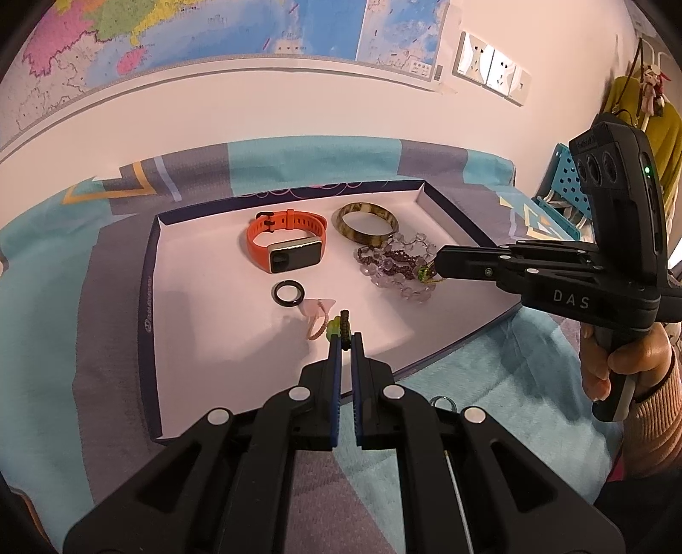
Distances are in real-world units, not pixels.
Let me check the distance from point (x=330, y=52) to point (x=429, y=86).
17 centimeters
Let me check the distance from point (x=294, y=364) to point (x=312, y=88).
31 centimeters
Let me check the distance from point (x=128, y=226) to point (x=139, y=405).
20 centimeters
Checking: how far is point (x=429, y=86) from my camera right now?
32 centimeters
Where along the depth axis is point (x=330, y=52), counting from the camera?
24 centimeters
Checking: how far is point (x=468, y=126) from my camera right now?
41 centimeters
Is point (x=312, y=88) more than 40 centimeters from where the picture was taken? Reply YES or NO.
NO
Which of point (x=128, y=226) and point (x=294, y=364) is the camera farther from?
Point (x=128, y=226)
